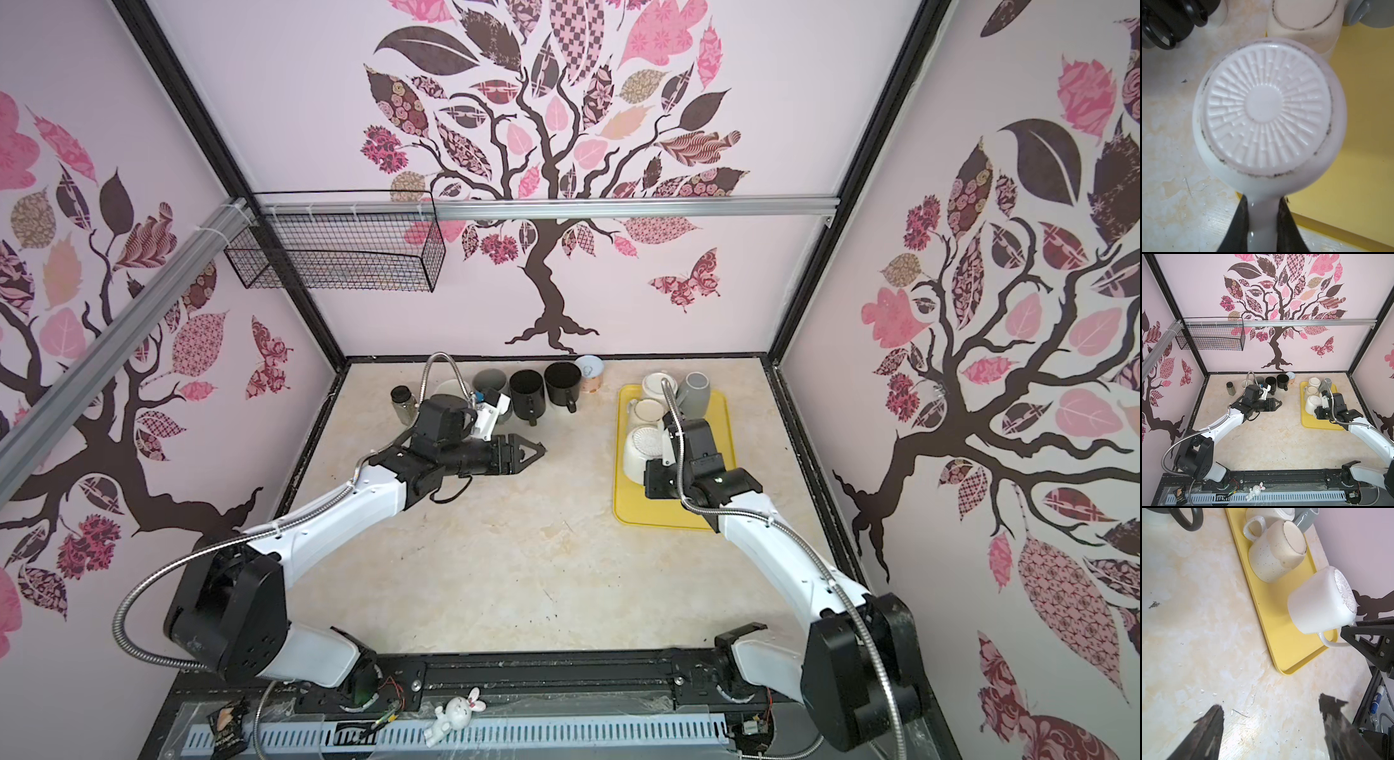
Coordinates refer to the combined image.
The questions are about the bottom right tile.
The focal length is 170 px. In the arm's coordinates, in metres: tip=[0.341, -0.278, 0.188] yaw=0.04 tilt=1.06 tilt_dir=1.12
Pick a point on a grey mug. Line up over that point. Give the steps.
Grey mug: pixel (1305, 508)
Spot straight below the gripper: (1182, 706)
Gap right in the image: about 0.158 m
Gap up in the image: about 0.373 m
Image right, in the arm's axes = (cos(yaw), sin(yaw)) = (cos(0.04), sin(0.04)) = (0.999, 0.040)
Image up, in the arm's axes = (-sin(yaw), cos(yaw)) = (-0.040, 0.999)
Move = gap right * image right + gap up * image up = 0.158 * (0.999, 0.040) + 0.373 * (-0.040, 0.999) = (0.143, 0.379) m
New position = tip + move = (0.341, -0.278) + (0.143, 0.379) = (0.484, 0.101) m
Length of the move = sqrt(0.143^2 + 0.379^2) = 0.405 m
Lined up already (within 0.02 m)? 0.405 >= 0.02, so no
